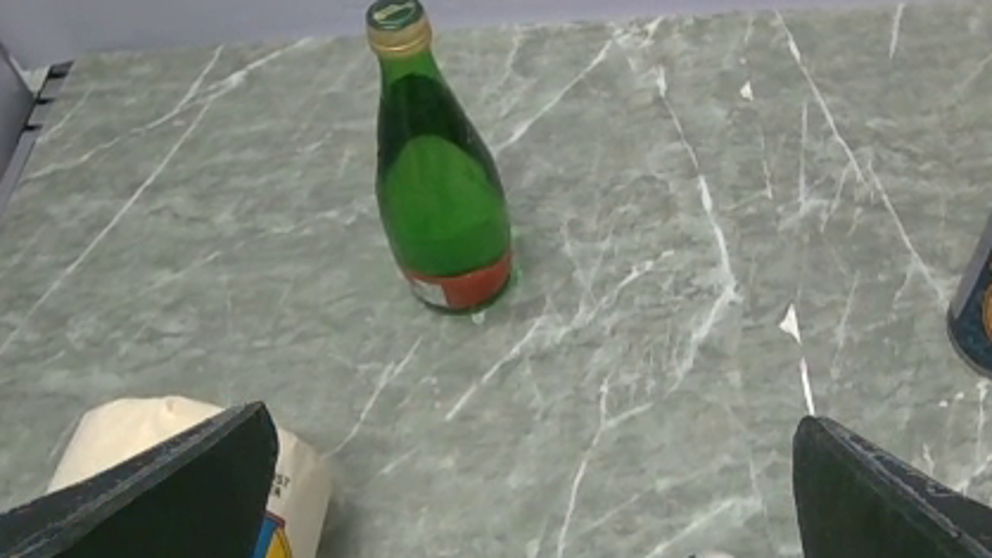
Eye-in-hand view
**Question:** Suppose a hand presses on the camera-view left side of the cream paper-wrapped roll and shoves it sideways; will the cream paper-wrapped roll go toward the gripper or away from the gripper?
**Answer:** toward the gripper

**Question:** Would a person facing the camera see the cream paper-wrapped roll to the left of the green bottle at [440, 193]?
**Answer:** no

